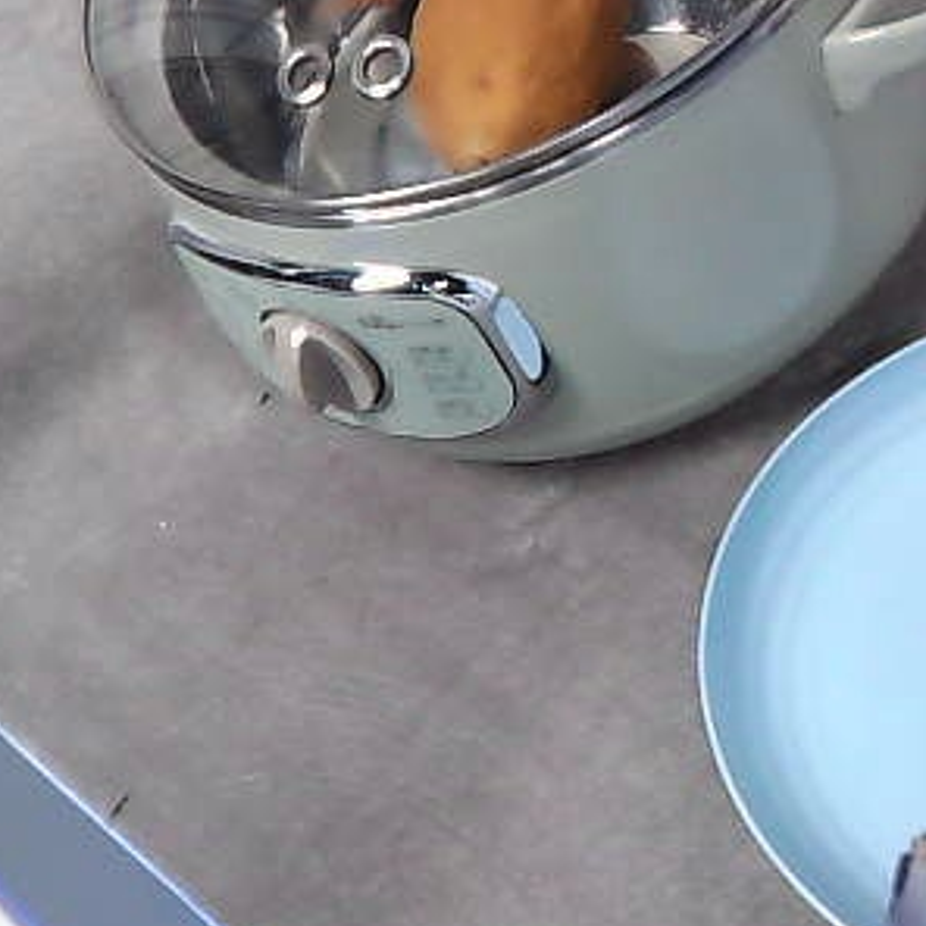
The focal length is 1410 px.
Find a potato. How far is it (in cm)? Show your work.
Location: (520, 14)
Opposite edges: (414, 26), (624, 26)
Size in pixels = 624 − 414 = 210 px
Physical size ≈ 6.3 cm
Depth = focal length × physical size ÷ size in pixels = 1410 × 6.3 ÷ 210 = 42.3 cm
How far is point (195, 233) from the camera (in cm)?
39.6
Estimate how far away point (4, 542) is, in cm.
54.0
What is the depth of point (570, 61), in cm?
41.0
